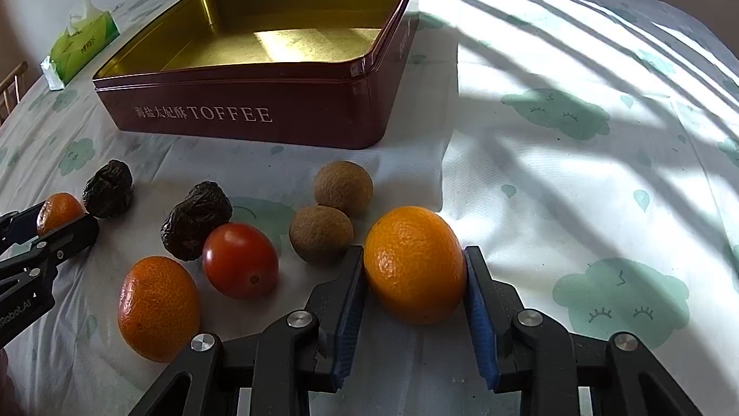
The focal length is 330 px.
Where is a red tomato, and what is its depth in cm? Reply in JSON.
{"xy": [241, 259], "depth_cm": 10.3}
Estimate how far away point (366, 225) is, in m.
0.14
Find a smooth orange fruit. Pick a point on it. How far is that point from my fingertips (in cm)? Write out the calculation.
Where the fingertips would meet: at (415, 263), depth ≈ 12.9 cm
Smooth orange fruit: at (413, 252), depth ≈ 9.7 cm
Forward = object depth − fingertip depth = 9.7 − 12.9 = -3.2 cm
Right of the fingertips ≈ -0.1 cm
Down from the fingertips ≈ -1.2 cm
Total distance = √(forward² + right² + down²) = √((-3.2)² + (-0.1)² + (-1.2)²) = 3.4 cm
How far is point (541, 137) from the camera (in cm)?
17.4
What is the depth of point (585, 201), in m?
0.15
